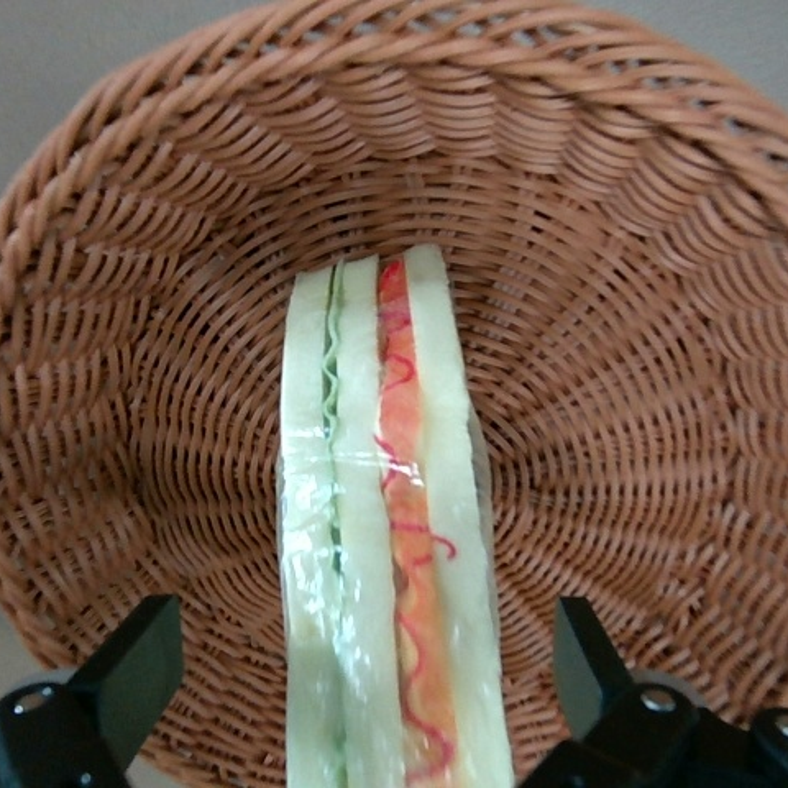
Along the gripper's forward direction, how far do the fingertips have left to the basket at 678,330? 5.5 cm
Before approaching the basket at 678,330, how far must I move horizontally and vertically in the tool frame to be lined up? right 9.7 cm, then up 6.8 cm
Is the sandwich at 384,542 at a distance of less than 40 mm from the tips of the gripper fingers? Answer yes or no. yes
